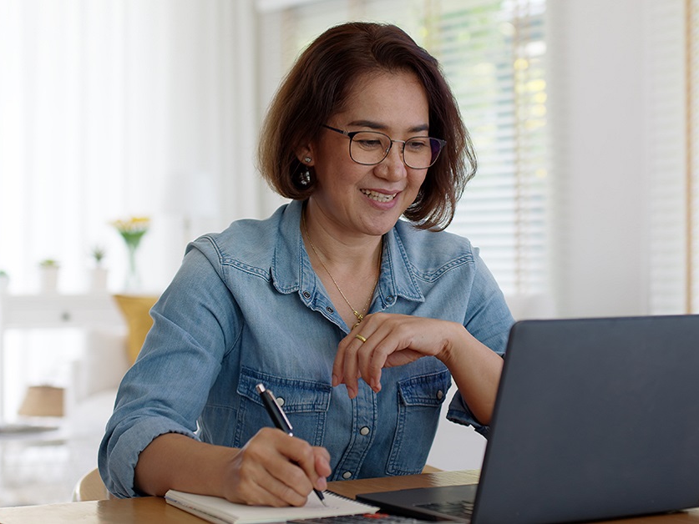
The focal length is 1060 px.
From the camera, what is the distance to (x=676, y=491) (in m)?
0.99

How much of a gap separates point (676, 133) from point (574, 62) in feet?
1.67

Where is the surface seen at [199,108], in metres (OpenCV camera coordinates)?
(-0.76, -0.78, 5.38)

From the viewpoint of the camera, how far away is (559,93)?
4.13 m

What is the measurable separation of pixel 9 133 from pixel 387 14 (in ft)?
5.89

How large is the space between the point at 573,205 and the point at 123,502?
3255 mm

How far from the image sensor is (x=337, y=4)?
5150 mm

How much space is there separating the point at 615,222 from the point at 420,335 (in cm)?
289

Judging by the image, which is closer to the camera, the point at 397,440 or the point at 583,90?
the point at 397,440

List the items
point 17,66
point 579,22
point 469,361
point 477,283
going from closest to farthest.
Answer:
point 469,361, point 477,283, point 579,22, point 17,66

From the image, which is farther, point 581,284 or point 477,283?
point 581,284

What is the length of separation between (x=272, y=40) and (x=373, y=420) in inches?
168

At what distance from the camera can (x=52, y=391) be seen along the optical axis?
4.18 m

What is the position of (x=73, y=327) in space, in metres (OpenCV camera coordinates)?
(-1.15, 0.27, 4.45)

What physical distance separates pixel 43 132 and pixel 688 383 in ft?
14.2

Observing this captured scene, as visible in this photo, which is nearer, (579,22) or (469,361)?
(469,361)

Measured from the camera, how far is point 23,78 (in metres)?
4.81

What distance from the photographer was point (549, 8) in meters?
4.13

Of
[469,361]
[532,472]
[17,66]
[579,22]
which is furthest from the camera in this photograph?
[17,66]

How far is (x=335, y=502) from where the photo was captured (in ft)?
3.38

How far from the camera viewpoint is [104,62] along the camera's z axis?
505 cm

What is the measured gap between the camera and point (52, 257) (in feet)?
15.9

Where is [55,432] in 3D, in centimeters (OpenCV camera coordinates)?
(-96, 56, 348)
